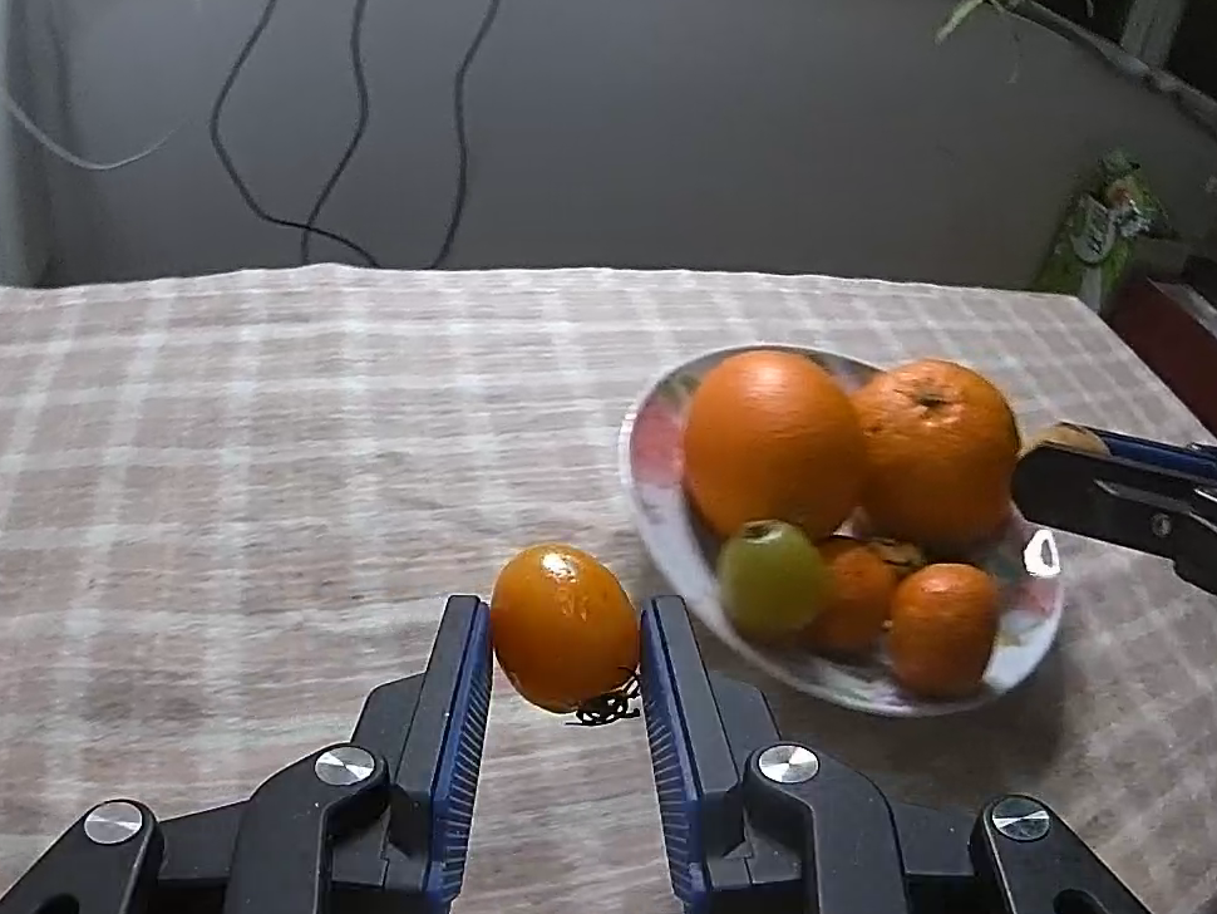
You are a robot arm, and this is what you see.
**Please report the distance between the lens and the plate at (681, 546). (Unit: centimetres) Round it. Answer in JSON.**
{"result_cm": 25}

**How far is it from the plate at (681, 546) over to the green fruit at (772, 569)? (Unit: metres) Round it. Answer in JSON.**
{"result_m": 0.04}

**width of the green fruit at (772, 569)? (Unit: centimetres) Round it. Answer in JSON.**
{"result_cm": 3}

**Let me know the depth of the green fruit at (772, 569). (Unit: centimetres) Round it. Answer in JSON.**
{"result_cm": 21}

